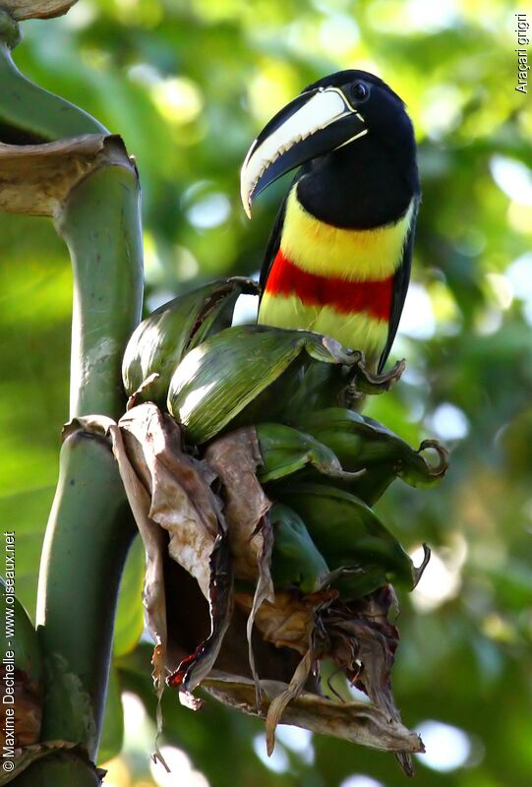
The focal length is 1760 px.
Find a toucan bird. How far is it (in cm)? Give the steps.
Pixel: (338, 211)
Opposite edges: (338, 73), (341, 341)
Size in pixels = sqrt((341 - 338)^2 + (341 - 73)^2) = 268 px
True size ≈ 16.5 cm
Depth = focal length * true size / size in pixels = 1760 * 16.5 / 268 = 108.4 cm
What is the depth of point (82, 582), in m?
0.583
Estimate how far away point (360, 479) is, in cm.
59.5
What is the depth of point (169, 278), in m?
1.283
